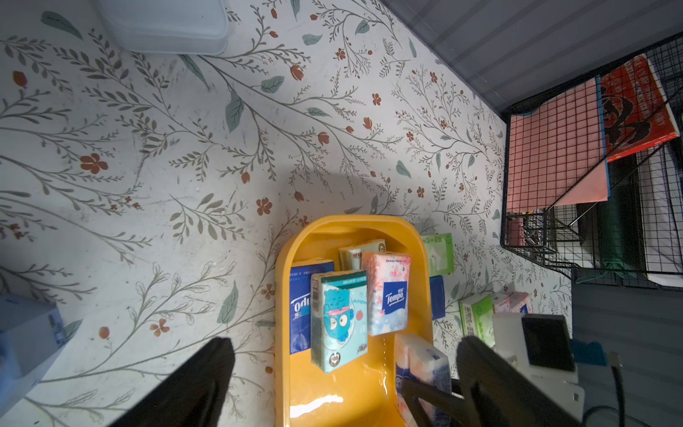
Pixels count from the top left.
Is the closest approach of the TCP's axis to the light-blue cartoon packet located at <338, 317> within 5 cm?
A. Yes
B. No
B
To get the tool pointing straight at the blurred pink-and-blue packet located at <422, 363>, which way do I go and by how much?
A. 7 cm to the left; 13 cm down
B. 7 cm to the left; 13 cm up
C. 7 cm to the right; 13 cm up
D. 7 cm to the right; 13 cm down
D
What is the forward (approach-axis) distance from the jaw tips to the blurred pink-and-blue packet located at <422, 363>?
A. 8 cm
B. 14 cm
A
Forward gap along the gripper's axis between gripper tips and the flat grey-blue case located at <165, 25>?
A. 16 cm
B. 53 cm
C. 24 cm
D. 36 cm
A
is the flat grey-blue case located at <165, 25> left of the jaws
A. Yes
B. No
A
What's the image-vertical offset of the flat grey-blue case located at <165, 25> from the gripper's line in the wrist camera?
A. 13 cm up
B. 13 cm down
A
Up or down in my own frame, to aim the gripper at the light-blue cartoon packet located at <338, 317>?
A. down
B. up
A
